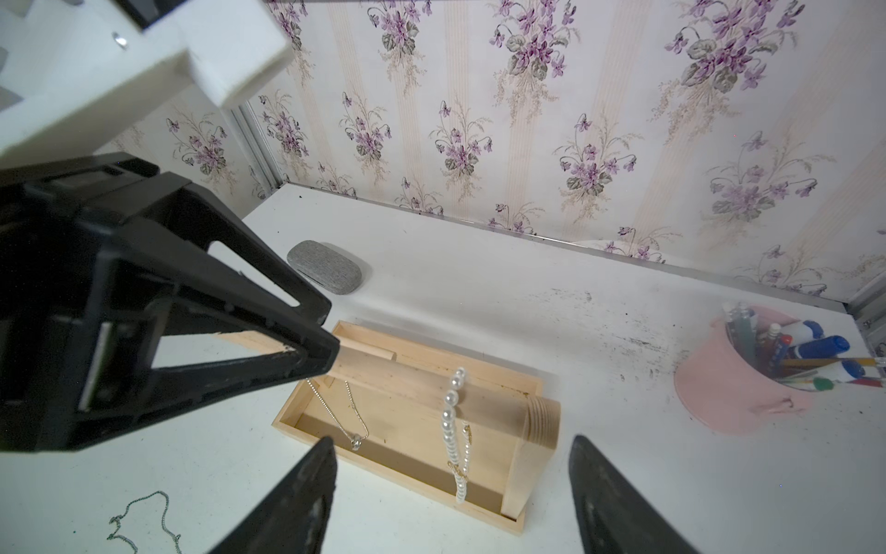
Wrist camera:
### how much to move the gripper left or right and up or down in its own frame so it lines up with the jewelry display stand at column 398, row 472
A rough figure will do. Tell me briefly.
Go 0.05 m left and 0.24 m down.

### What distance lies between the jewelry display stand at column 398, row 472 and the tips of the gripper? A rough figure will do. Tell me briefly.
0.29 m, roughly.

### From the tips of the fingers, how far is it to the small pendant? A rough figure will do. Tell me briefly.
Roughly 0.34 m.

